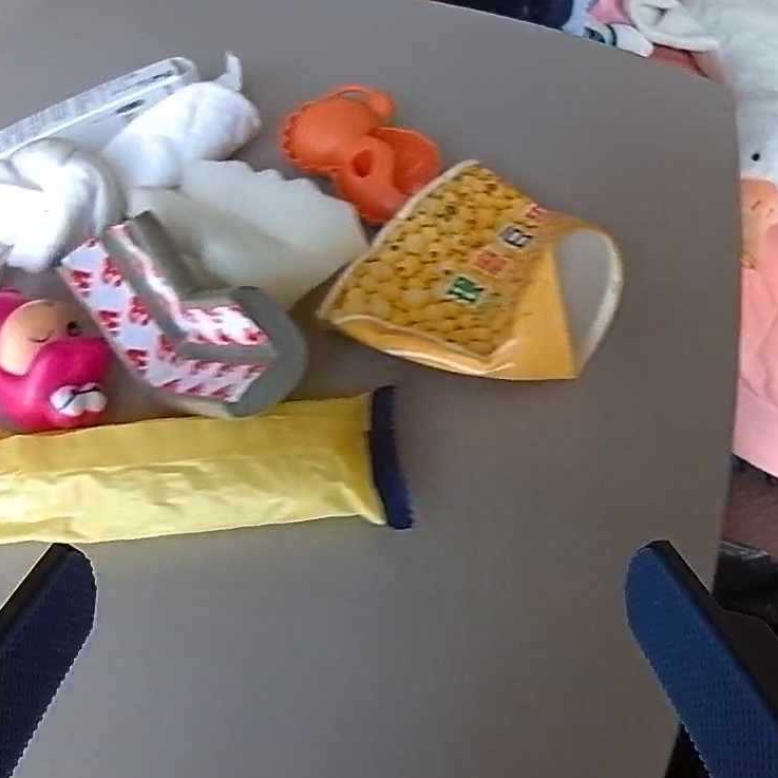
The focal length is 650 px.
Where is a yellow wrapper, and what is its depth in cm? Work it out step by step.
Location: (475, 281)
Edge pixels: (381, 231), (593, 349)
Apparent size = √((593 − 381)² + (349 − 231)²) = 243 px
Actual size ≈ 8.5 cm
Depth = focal length × actual size / apparent size = 650 × 8.5 / 243 = 22.7 cm
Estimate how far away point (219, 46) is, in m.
0.347
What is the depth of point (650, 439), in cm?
20.2
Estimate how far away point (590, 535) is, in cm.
18.3
